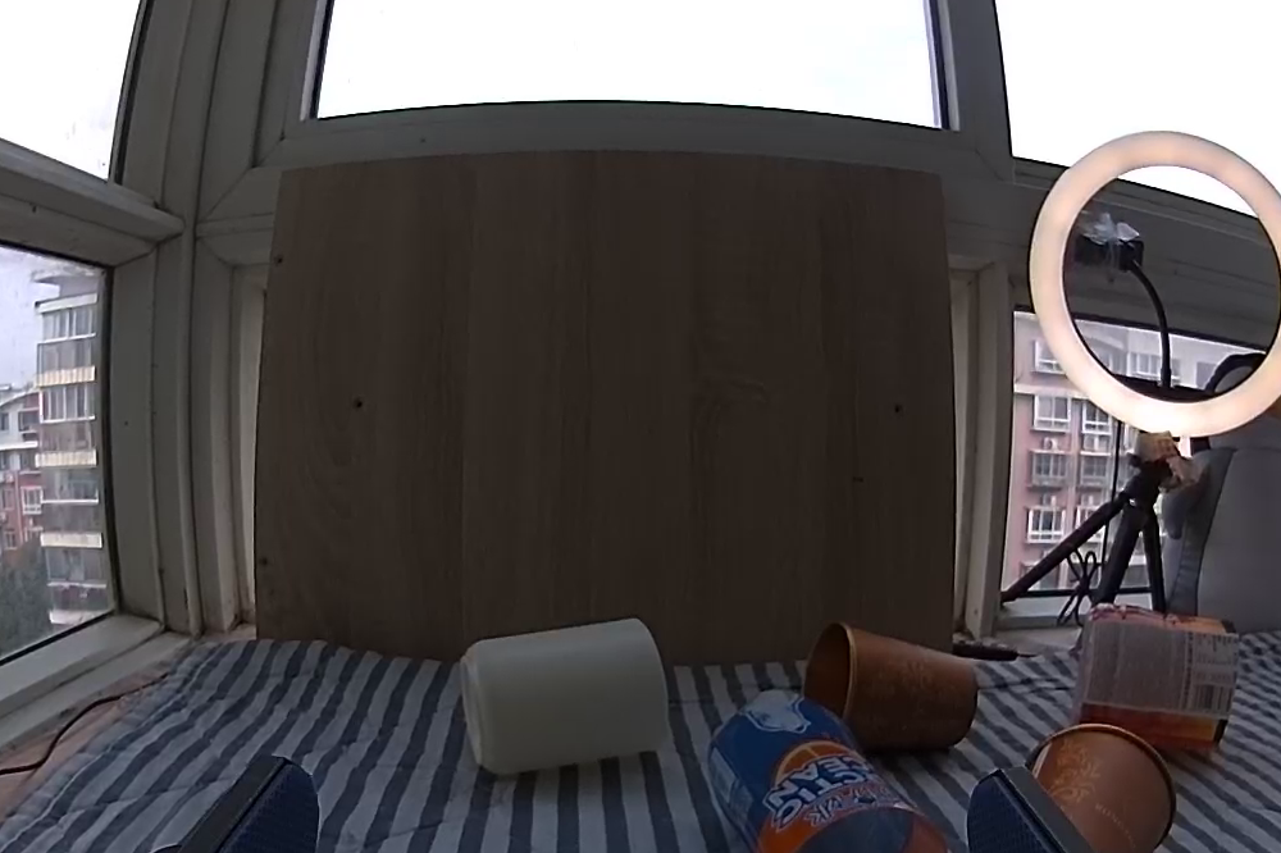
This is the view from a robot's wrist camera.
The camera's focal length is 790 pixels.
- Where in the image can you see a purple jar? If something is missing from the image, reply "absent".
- absent
